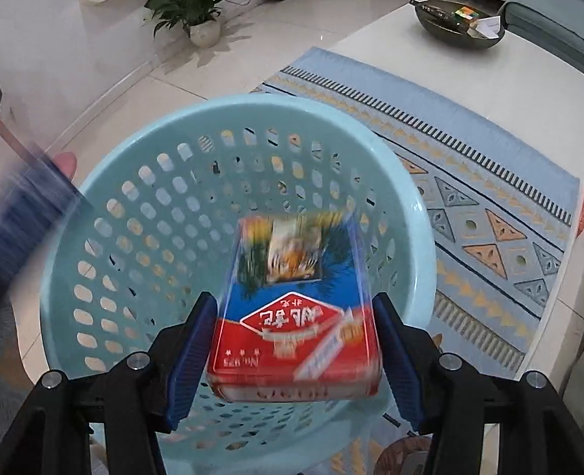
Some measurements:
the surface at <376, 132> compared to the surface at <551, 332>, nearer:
the surface at <551, 332>
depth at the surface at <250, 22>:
163.6 centimeters
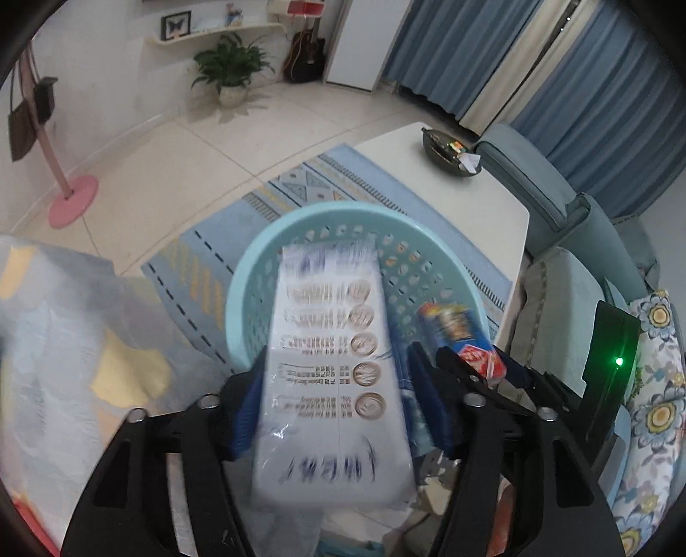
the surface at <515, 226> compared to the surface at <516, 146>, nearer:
the surface at <515, 226>
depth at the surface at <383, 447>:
7.2 centimeters
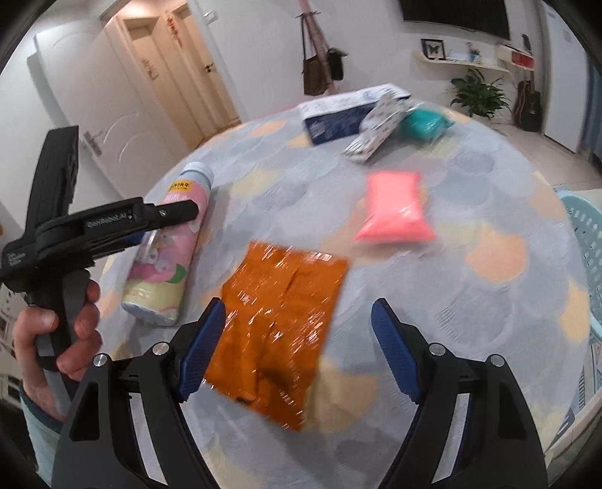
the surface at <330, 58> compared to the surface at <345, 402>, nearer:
the surface at <345, 402>
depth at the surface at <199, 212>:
19.8 centimeters
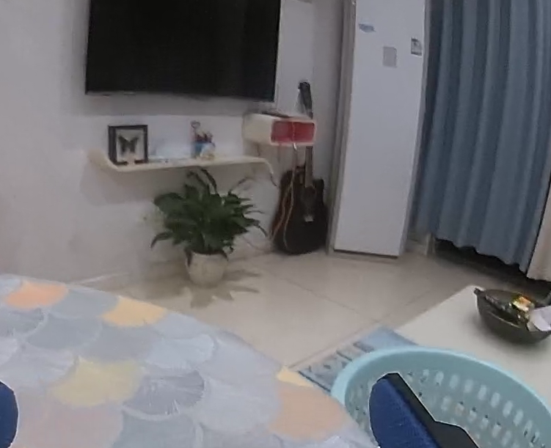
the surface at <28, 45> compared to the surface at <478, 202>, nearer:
the surface at <28, 45>
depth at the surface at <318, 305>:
211.3 centimeters
